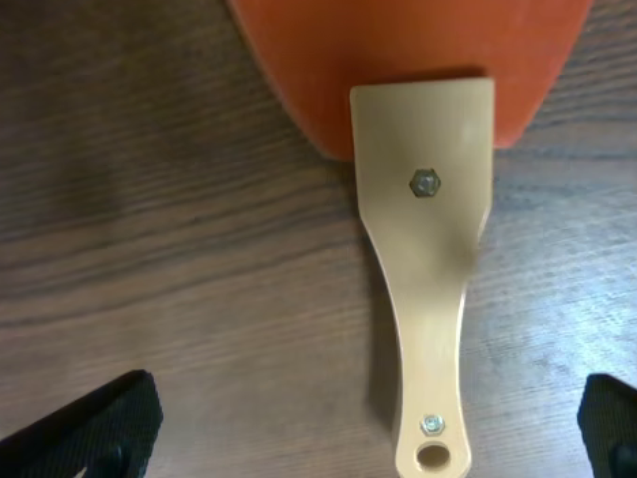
fingertips to the orange scraper near 413,70 along approach axis: 4 cm
planar TCP move to the orange scraper near 413,70: 1 cm to the right and 6 cm up
